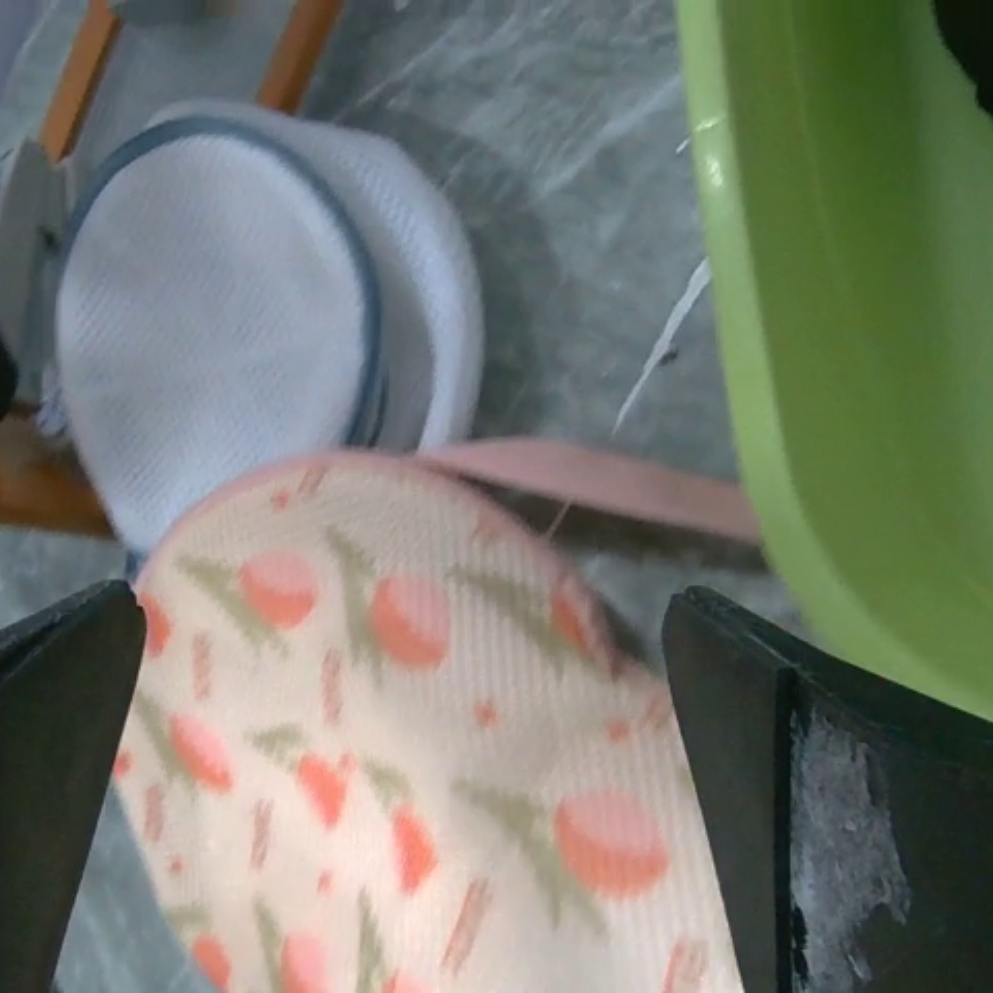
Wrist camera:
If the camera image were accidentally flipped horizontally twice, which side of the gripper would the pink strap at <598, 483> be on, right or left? right
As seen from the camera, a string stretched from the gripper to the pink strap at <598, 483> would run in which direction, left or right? right
